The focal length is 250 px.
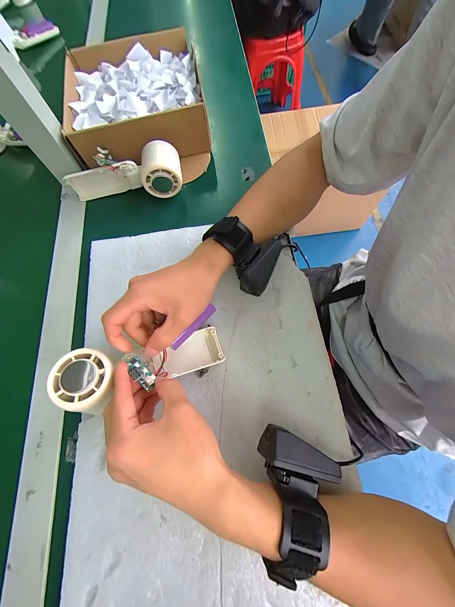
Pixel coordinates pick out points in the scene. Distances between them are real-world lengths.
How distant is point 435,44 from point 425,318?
0.221 metres

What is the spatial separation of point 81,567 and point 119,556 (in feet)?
0.115

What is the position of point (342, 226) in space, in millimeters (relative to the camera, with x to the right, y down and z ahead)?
(535, -360, 1144)

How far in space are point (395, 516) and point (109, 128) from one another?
52.9 centimetres

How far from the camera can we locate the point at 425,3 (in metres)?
1.154

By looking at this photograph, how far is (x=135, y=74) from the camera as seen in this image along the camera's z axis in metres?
0.383

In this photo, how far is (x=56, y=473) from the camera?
26.5 centimetres

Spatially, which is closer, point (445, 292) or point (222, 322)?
point (445, 292)

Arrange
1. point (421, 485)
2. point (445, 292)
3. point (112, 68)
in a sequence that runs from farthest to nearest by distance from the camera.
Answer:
point (421, 485), point (112, 68), point (445, 292)

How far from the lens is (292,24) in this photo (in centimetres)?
99.4

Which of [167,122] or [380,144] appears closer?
[380,144]

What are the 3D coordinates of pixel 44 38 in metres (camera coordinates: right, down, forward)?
(-0.408, -0.592, 0.549)

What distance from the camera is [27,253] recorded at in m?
0.668

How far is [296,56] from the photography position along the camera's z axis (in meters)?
1.115

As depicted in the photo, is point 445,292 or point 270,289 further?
point 270,289

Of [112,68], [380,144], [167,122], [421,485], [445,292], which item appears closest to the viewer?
[445,292]

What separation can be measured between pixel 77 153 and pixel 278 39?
1.221 metres

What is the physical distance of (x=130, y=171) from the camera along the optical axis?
0.351m

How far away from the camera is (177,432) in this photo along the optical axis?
7.39 inches

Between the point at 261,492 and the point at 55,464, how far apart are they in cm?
23.0

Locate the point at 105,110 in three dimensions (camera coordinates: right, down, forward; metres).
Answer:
(-0.177, -0.280, 0.358)

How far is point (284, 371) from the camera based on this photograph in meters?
0.274

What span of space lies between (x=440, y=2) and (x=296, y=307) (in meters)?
0.267
